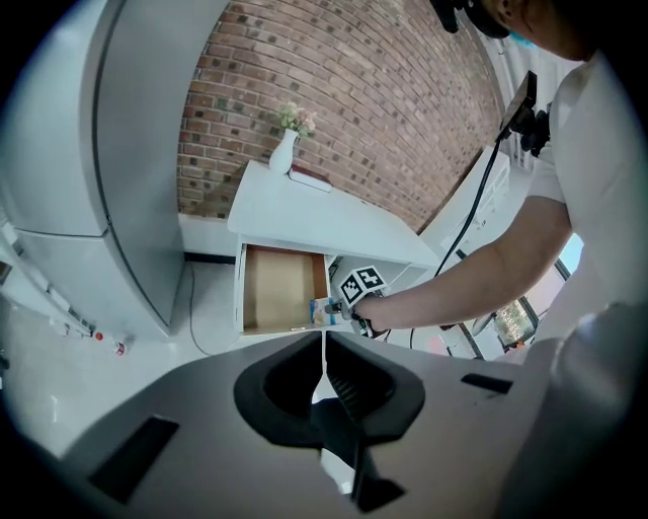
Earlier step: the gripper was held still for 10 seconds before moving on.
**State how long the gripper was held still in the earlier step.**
The gripper was held still for 10 seconds.

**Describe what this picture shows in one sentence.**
A fisheye view shows a person in a white top reaching toward an open drawer in a white cabinet, with a vase of flowers on top, a brick wall behind and a tall pale appliance or cabinet to the left.

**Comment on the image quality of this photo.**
The photo is bright but somewhat soft, with strong fisheye distortion and dark corners.

**For the vase at (282, 151) and the surface at (204, 283), which is farther from the camera? Answer in JSON.**
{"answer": "surface at (204, 283)"}

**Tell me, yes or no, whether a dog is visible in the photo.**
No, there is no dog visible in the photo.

